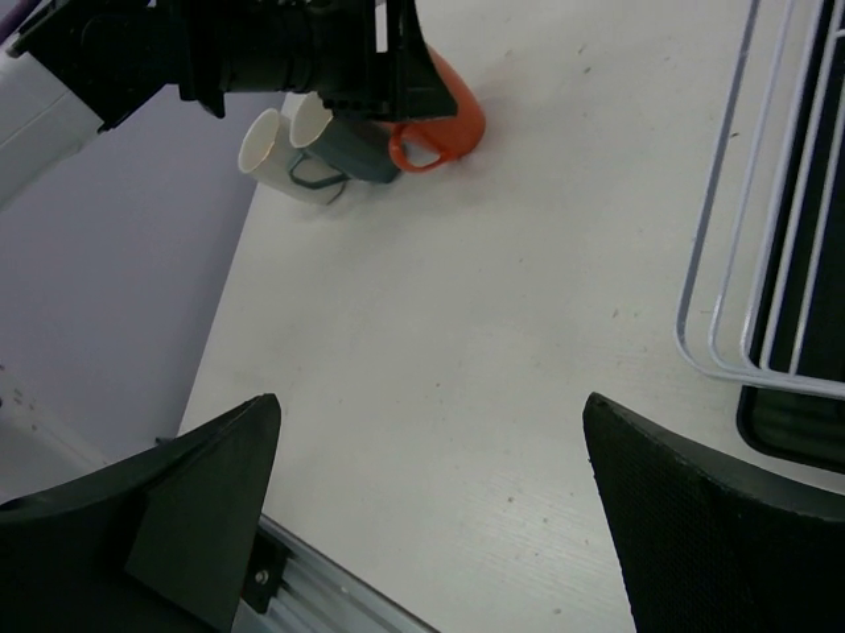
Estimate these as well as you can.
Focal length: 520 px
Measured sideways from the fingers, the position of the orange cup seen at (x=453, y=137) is 20 mm right.
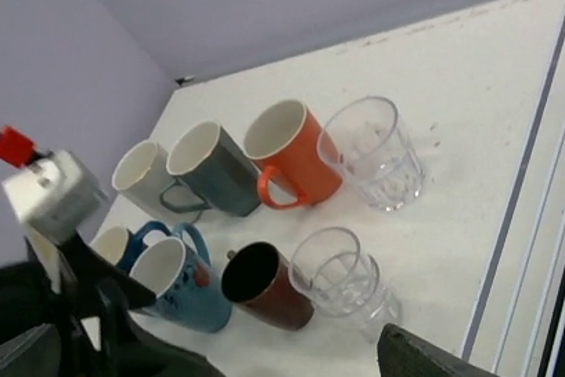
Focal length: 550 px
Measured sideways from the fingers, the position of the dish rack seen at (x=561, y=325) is 214 mm right.
